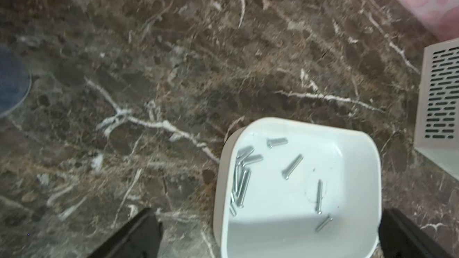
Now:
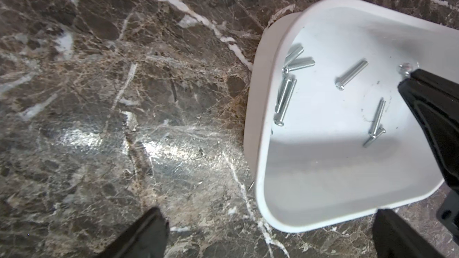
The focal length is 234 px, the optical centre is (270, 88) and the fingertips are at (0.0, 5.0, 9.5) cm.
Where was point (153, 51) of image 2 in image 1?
[152, 159]
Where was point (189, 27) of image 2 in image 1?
[176, 140]
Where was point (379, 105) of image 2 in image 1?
[318, 187]
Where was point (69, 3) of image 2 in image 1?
[104, 136]
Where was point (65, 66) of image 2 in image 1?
[95, 177]
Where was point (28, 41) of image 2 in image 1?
[75, 163]
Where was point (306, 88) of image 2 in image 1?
[259, 179]
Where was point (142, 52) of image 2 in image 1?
[145, 161]
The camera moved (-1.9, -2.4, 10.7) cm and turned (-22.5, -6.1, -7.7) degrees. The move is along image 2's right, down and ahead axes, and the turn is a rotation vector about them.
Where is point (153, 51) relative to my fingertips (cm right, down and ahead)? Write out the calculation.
Match in image 1: (152, 159)
Lens distortion: small
Corrected for the turn = (152, 159) rotated by (22.5, 6.1, 7.7) degrees = (183, 51)
Disparity in x = 183 - 153 = 30 px
Pixels from centre = 183 - 270 = -87 px
Depth = (focal length × move right - pixels from centre × move ahead) / disparity = (234 × (-1.9) - (-87) × 10.7) / 30 = (-444.6 - (-930.9)) / 30 = 486.3 / 30 = 16.2 cm
Right of the camera ≈ -8.1 cm
Down from the camera ≈ -2.4 cm
From the fingertips = (right, down, depth) - fingertips = (-8.1, -2.4, 16.2) - (0.0, 5.0, 9.5) = (-8.1, -7.4, 6.7) cm
Between the fingers? no
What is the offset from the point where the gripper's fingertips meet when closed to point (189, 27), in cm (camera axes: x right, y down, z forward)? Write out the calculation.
Match in image 1: (176, 140)
Lens distortion: small
Corrected for the turn = (176, 140) rotated by (22.5, 6.1, 7.7) degrees = (204, 36)
Disparity in x = 204 - 189 = 15 px
Pixels from centre = 204 - 270 = -66 px
Depth = (focal length × move right - pixels from centre × move ahead) / disparity = (234 × (-1.9) - (-66) × 10.7) / 15 = (-444.6 - (-706.2)) / 15 = 261.6 / 15 = 17.4 cm
Right of the camera ≈ -6.0 cm
Down from the camera ≈ -4.3 cm
From the fingertips = (right, down, depth) - fingertips = (-6.0, -4.3, 17.4) - (0.0, 5.0, 9.5) = (-6.0, -9.3, 7.9) cm
Between the fingers? no
